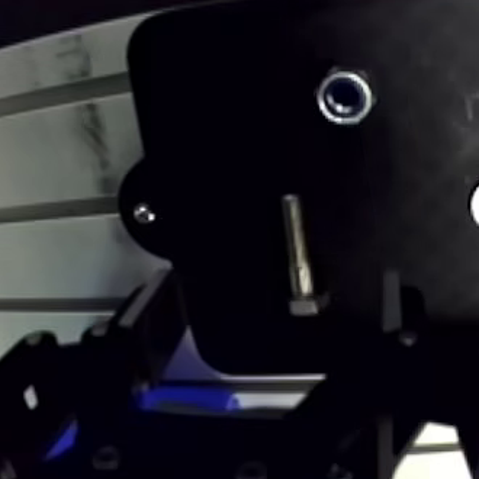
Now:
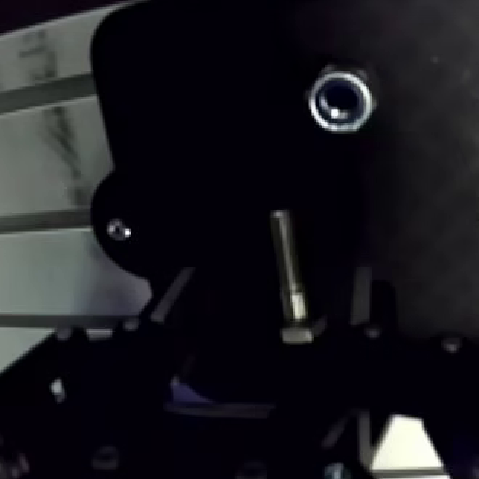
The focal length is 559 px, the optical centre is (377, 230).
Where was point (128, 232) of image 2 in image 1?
[152, 217]
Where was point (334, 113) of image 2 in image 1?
[339, 108]
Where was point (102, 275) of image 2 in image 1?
[125, 257]
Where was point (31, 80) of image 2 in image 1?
[66, 78]
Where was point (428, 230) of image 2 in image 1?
[421, 213]
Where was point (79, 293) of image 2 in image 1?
[100, 276]
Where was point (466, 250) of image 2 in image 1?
[454, 231]
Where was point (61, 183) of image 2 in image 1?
[89, 173]
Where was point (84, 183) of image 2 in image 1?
[112, 172]
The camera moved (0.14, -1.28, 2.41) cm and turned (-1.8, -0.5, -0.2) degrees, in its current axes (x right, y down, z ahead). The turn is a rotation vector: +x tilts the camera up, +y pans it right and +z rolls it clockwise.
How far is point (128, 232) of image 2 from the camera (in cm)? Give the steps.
Match in image 1: (152, 217)
Lens distortion: too large to triangulate
Depth by eye ~ 18.1 cm
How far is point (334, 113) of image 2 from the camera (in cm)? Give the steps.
Match in image 1: (339, 108)
Lens distortion: small
Corrected for the turn = (339, 108) rotated by (1.8, 0.5, 0.2) degrees = (344, 89)
Parallax in y = 89 - 113 = -24 px
Pixels from centre = 89 - 230 = -141 px
Depth = (focal length * move down - pixels from centre * move ahead) / parallax = (559 * (-1.28) - (-141) * 2.41) / (-24) = (-715.52 - (-339.81)) / (-24) = -375.71 / (-24) = 15.7 cm
